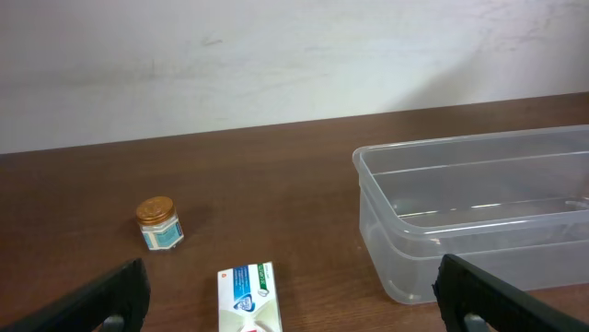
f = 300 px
(1) From where this photo was taken, how far away is the surface at (x=91, y=254)?
1) 13.3 inches 2) 6.9 inches
Solution: 1
(2) How much distance separates the camera from the surface at (x=26, y=237)?
1) 21.8 inches 2) 14.6 inches 3) 32.7 inches 4) 49.0 inches
Solution: 2
(3) Is the surface at (x=64, y=33) in front of the surface at (x=470, y=168), as seen from the camera?
1) Yes 2) No
Solution: 2
(4) Could you estimate how far the surface at (x=462, y=171) is from the camera?
1) 12.7 inches 2) 6.1 inches
Solution: 1
(5) Is it more than 40 inches from the camera to the surface at (x=177, y=172)?
1) Yes 2) No
Solution: 2
(6) Please determine how far apart the surface at (x=532, y=132) and the surface at (x=177, y=172) are.
1) 36.1 inches 2) 132.8 inches 3) 18.8 inches 4) 69.2 inches
Solution: 3
(7) Could you estimate how far the surface at (x=532, y=132) is from the camera?
1) 5.9 inches 2) 12.3 inches 3) 25.9 inches 4) 54.5 inches
Solution: 2
